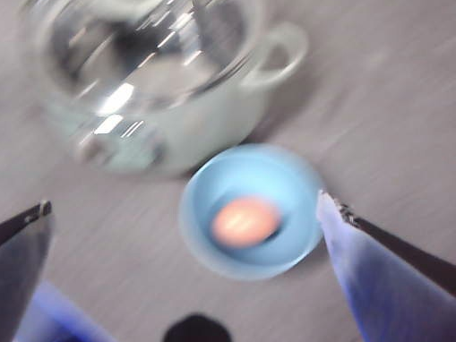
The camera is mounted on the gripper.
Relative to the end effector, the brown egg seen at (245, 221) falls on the right.
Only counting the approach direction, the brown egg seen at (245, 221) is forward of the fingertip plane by 197 millimeters.
